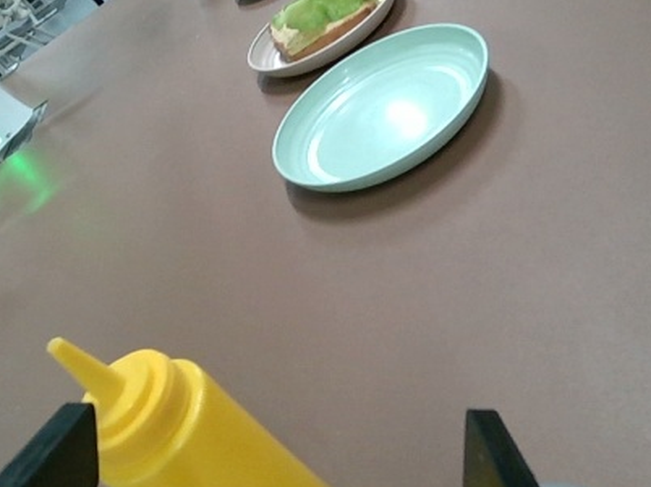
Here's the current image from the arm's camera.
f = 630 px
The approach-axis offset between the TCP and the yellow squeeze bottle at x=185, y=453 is 3.2 centimeters.
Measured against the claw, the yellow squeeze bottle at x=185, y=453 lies left.
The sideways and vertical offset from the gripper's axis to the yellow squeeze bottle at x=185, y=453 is 3.4 centimeters to the left and 2.7 centimeters down.
